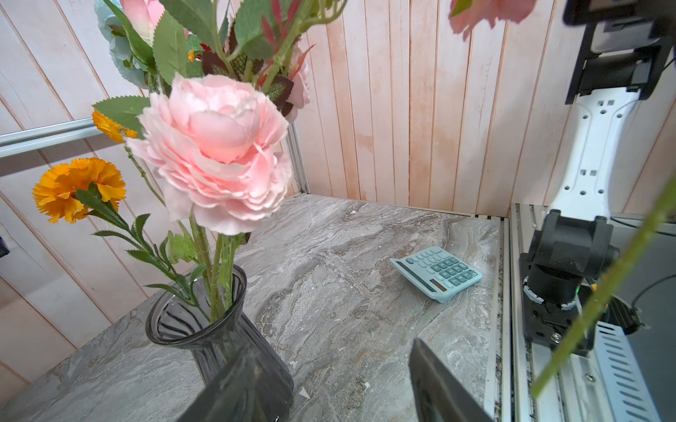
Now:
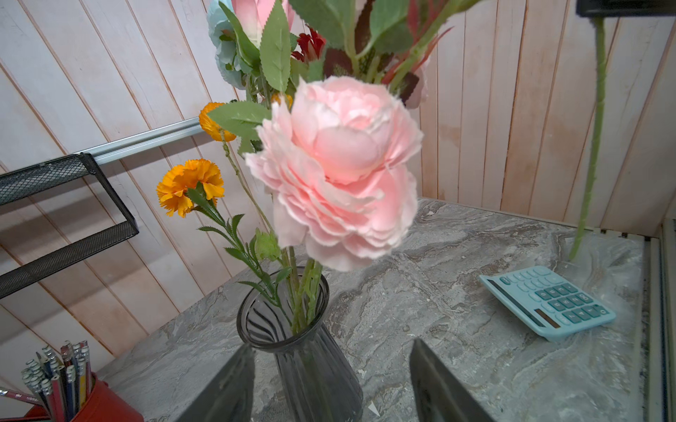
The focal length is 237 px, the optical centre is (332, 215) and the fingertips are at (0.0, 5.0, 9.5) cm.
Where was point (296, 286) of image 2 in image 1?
[211, 280]
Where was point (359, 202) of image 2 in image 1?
[233, 172]
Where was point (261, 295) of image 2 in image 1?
[176, 297]
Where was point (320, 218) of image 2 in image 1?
[202, 188]
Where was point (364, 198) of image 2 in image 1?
[237, 168]
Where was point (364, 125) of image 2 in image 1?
[230, 111]
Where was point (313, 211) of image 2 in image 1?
[195, 182]
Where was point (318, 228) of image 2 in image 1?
[199, 195]
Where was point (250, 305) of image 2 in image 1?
[162, 309]
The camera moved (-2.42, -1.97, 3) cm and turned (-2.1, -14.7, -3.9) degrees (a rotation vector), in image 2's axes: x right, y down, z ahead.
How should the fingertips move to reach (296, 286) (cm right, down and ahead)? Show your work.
In image 1: (211, 280)
Lens distortion: small
Without the rotation = (211, 280) rotated by (2.1, 14.7, 3.9) degrees = (277, 260)
Disparity in y = 260 - 286 = -26 px
Pixels from centre = 260 - 215 = 45 px
Depth = (focal length × move down - pixels from centre × move ahead) / disparity = (237 × (-1.97) - 45 × 3) / (-26) = (-466.89 - 135) / (-26) = -601.89 / (-26) = 23.1 cm
Right of the camera ≈ -3.5 cm
Down from the camera ≈ 6.5 cm
Offset = (right, down, depth) - fingertips = (-3.5, 6.5, 23.1) - (0.0, 5.0, 9.5) = (-3.5, 1.5, 13.6) cm
If I closed now, would that point be between the fingertips? no
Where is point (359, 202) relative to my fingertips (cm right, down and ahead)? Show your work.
In image 1: (233, 172)
Lens distortion: small
Without the rotation = (233, 172) rotated by (2.1, 14.7, 3.9) degrees = (301, 162)
Disparity in x = 301 - 359 = -58 px
Pixels from centre = 301 - 332 = -31 px
Depth = (focal length × move right - pixels from centre × move ahead) / disparity = (237 × (-2.42) - (-31) × 3) / (-58) = (-573.54 - (-93)) / (-58) = -480.54 / (-58) = 8.3 cm
Right of the camera = (x - centre x) × depth / focal length = (359 - 332) × 8.3 / 237 = 0.9 cm
Down from the camera = (y - centre y) × depth / focal length = (202 - 215) × 8.3 / 237 = -0.5 cm
Offset = (right, down, depth) - fingertips = (0.9, -0.5, 8.3) - (0.0, 5.0, 9.5) = (0.9, -5.5, -1.2) cm
If I closed now, would that point be between the fingertips? no
